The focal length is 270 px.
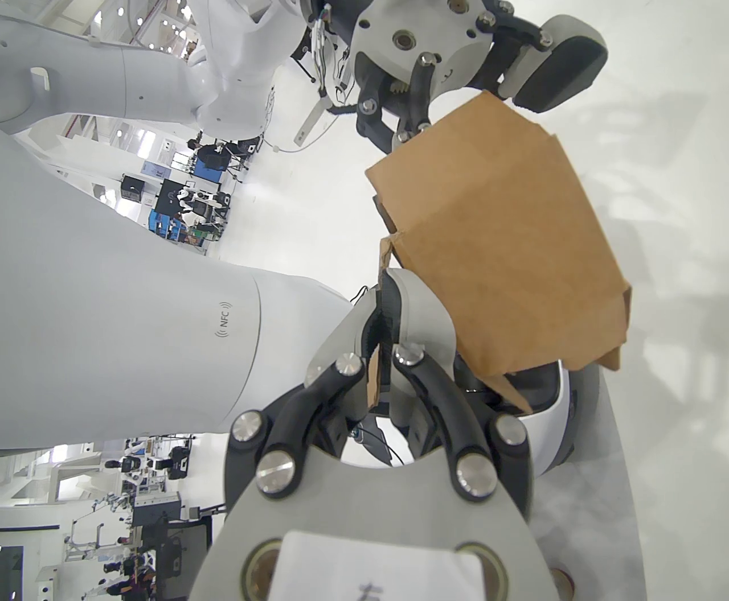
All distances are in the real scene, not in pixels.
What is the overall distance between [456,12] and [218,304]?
29.5 centimetres

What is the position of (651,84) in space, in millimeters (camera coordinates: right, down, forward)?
(256, -191, 231)

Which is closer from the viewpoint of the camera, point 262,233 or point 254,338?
point 254,338

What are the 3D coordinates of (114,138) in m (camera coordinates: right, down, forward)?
(-4.751, -2.782, 4.558)

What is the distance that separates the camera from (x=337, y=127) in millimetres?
2375

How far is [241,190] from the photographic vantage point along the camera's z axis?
4484 millimetres

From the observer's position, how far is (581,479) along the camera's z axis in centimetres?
61.9

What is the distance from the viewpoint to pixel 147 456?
12.382 feet

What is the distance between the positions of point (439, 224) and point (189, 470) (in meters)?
4.883

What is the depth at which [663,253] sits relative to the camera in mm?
211

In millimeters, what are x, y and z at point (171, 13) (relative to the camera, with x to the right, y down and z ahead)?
(-3398, -4624, 4027)

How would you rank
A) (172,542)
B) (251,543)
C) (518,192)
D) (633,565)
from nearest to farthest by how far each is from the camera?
(251,543), (518,192), (633,565), (172,542)

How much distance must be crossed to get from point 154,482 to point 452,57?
5.446m

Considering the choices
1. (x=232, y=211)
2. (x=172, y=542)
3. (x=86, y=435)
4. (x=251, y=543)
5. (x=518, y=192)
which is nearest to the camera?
(x=251, y=543)

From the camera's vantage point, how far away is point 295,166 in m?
2.921

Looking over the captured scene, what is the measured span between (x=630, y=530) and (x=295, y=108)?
13.746ft

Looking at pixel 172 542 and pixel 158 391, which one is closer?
pixel 158 391

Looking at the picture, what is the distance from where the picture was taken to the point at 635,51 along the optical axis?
24.3 centimetres

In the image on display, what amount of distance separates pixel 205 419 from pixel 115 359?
11.3 cm

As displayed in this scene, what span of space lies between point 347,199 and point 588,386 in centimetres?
174.5

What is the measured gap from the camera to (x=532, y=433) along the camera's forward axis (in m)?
0.519

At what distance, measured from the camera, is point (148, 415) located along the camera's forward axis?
0.239m

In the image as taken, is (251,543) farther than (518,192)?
No
